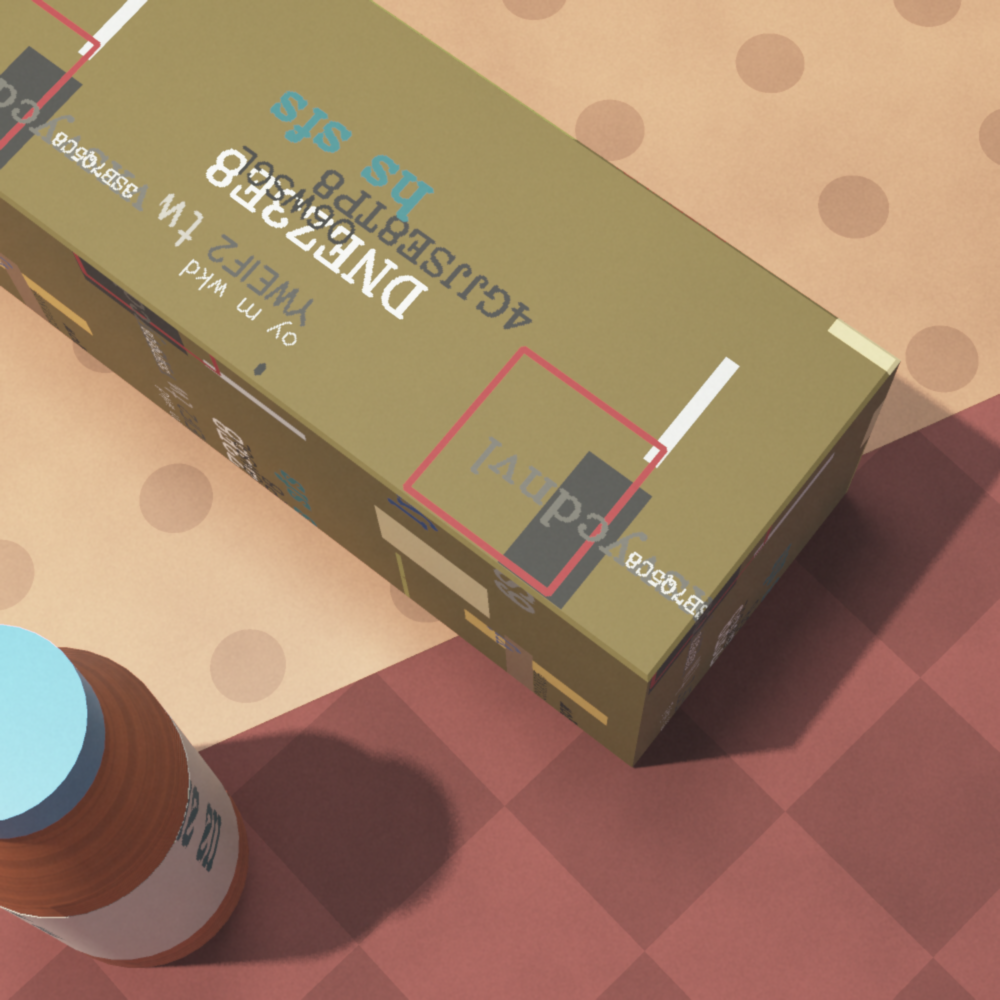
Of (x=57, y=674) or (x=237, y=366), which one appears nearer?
(x=57, y=674)

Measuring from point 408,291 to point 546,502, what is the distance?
0.049m

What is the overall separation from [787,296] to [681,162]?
3.95 inches

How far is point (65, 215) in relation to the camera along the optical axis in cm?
38.3

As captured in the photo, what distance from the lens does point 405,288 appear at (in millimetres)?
377

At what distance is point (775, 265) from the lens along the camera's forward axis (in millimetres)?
457

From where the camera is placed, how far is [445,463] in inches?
14.37

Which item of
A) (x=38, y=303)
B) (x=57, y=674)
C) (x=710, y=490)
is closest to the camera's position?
(x=57, y=674)

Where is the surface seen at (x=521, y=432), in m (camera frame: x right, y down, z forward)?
(0.004, -0.012, 0.367)

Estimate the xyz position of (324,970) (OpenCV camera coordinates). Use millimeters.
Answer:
(-35, 95, 407)

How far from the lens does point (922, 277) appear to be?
0.455 meters

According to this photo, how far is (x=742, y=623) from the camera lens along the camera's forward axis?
425 mm

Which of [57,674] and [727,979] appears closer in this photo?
[57,674]

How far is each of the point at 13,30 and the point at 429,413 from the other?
0.116m

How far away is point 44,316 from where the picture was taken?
0.452 meters

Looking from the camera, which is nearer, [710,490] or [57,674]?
[57,674]

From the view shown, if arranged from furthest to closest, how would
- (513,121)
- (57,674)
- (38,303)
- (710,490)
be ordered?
(38,303) > (513,121) > (710,490) > (57,674)

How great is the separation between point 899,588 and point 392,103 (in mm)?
148

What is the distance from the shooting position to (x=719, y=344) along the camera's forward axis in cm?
37.2

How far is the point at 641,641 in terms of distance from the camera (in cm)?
35.3

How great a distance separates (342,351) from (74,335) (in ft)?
0.324

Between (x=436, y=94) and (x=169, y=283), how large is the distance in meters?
0.063

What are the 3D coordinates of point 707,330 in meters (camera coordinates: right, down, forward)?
(0.038, -0.031, 0.373)
